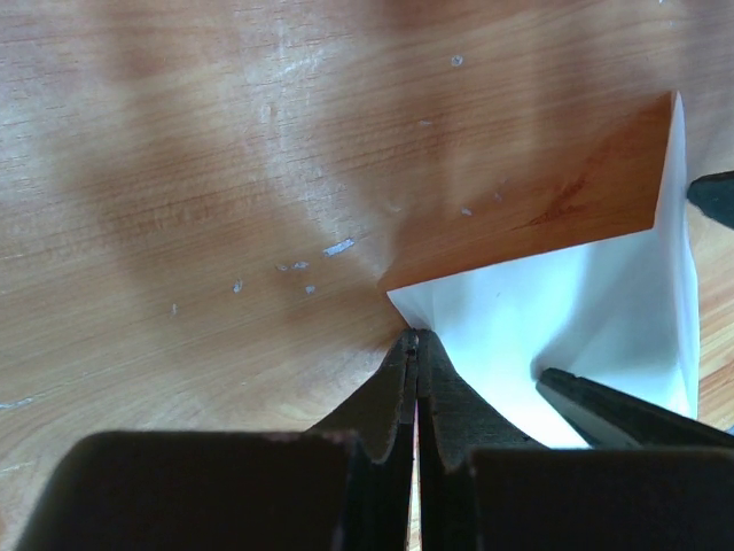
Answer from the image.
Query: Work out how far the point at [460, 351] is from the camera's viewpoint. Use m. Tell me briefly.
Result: The point at [460, 351] is at a depth of 0.149m.
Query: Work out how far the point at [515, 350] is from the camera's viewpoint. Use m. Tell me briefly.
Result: The point at [515, 350] is at a depth of 0.147m.
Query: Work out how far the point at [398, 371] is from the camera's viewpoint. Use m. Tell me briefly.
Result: The point at [398, 371] is at a depth of 0.108m.
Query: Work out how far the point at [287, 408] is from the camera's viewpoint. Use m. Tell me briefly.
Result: The point at [287, 408] is at a depth of 0.145m.
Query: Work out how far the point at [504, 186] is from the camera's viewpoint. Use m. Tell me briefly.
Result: The point at [504, 186] is at a depth of 0.140m.
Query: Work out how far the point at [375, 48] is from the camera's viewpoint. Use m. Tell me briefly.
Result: The point at [375, 48] is at a depth of 0.110m.
